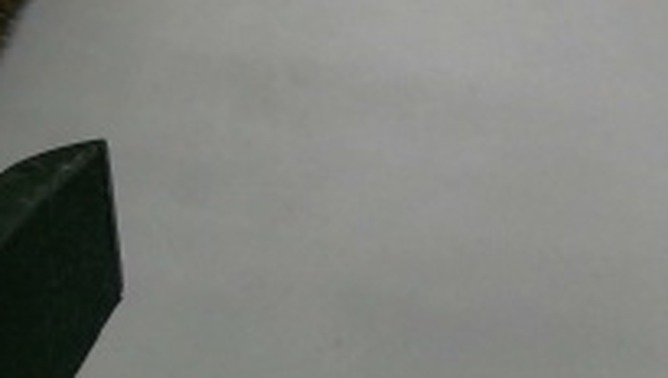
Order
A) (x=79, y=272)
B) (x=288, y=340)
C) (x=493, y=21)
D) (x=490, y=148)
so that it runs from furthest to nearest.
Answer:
(x=493, y=21), (x=490, y=148), (x=288, y=340), (x=79, y=272)

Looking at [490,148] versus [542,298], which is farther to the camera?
[490,148]

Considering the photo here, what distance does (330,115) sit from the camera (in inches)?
7.79

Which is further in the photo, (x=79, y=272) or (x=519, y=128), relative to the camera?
(x=519, y=128)

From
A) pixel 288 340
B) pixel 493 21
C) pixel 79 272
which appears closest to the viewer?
pixel 79 272

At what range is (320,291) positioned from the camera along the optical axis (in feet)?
0.553

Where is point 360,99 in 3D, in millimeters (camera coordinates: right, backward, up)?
(8, -202, 26)

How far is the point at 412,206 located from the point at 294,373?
52 millimetres

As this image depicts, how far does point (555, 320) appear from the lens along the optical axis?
16.9cm

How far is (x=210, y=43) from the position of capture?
0.210m

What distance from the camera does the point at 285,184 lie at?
18.4 cm

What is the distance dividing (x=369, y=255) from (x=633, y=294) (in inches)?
2.58

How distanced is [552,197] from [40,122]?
0.451ft

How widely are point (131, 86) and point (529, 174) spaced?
0.370ft

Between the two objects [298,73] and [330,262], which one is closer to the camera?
[330,262]

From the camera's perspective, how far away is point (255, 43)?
0.211 m

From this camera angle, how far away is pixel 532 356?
16.3cm

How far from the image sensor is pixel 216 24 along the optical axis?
215mm

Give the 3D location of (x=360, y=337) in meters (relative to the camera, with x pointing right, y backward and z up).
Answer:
(0.006, -0.163, -0.033)

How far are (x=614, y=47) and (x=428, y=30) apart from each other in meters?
0.061

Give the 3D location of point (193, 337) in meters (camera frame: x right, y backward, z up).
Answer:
(-0.030, -0.160, -0.032)

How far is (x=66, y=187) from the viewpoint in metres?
0.080

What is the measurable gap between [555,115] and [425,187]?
49 millimetres
